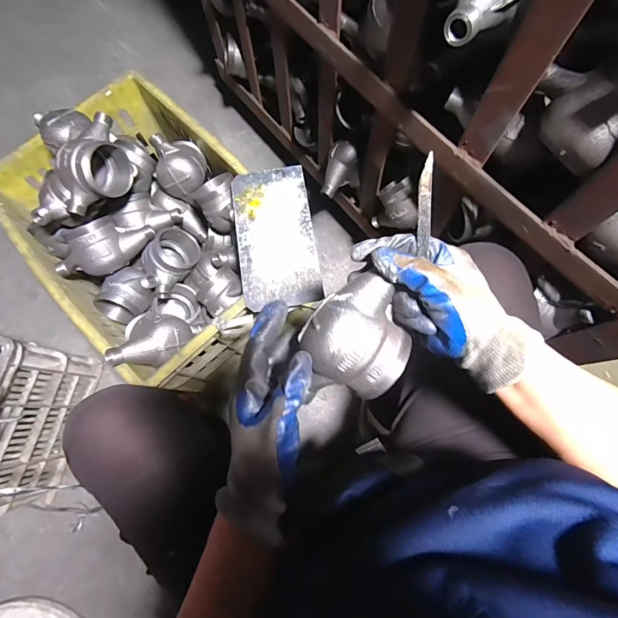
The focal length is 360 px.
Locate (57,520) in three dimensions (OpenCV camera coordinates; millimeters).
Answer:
(-517, 433, 740)

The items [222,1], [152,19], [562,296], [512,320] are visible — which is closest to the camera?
[512,320]

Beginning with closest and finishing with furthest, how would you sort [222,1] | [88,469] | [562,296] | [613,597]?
[613,597]
[88,469]
[562,296]
[222,1]

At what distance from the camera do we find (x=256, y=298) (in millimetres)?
544

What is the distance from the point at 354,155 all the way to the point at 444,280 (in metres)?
0.445

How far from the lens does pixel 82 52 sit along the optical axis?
1.120 m

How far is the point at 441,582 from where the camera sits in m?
0.190

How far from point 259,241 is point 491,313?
37.6 centimetres

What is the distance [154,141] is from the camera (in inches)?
24.53

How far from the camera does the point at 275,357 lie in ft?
1.210

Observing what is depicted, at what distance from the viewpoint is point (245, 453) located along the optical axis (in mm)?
278

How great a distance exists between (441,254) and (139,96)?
691mm

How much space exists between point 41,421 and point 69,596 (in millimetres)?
349

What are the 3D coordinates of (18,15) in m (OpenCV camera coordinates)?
(-0.921, -0.932, 1.144)

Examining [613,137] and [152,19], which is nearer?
[613,137]

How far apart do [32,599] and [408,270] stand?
0.956 metres

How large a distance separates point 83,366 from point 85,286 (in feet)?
0.670

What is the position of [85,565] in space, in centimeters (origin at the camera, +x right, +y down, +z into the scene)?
(-44.9, 51.6, 72.5)

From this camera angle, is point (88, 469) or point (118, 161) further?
point (118, 161)

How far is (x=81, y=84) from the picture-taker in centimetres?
108.8

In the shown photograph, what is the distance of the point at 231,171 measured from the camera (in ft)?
2.027

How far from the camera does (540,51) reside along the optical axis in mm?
296

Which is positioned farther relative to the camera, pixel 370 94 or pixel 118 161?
pixel 118 161
